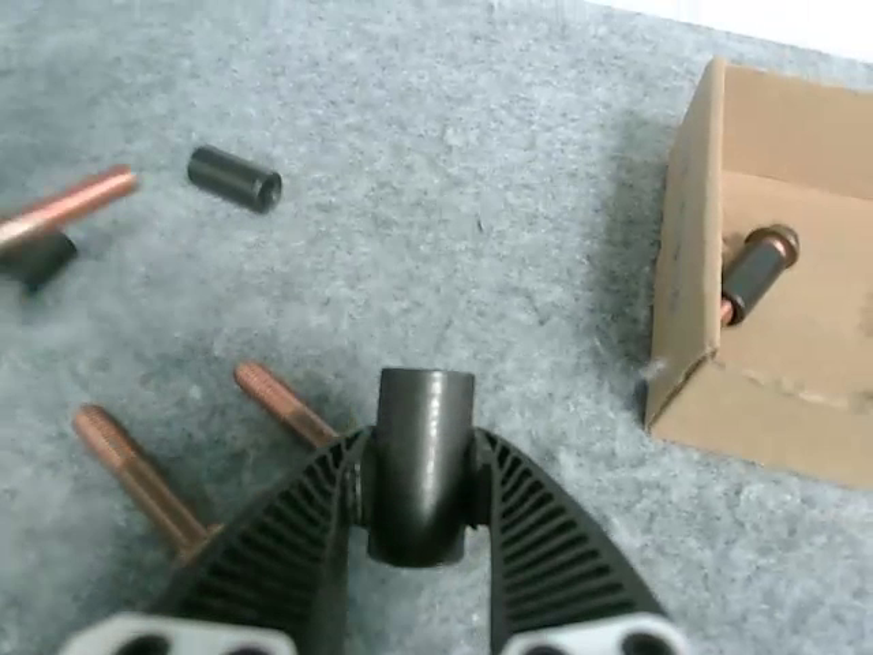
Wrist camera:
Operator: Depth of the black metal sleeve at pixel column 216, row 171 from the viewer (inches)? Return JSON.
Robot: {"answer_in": 10}
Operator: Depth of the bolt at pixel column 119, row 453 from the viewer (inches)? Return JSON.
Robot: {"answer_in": 7}
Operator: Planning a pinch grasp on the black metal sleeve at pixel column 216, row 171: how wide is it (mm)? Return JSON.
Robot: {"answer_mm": 16}
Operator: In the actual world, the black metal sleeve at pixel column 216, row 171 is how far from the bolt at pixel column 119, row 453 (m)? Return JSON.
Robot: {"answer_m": 0.12}
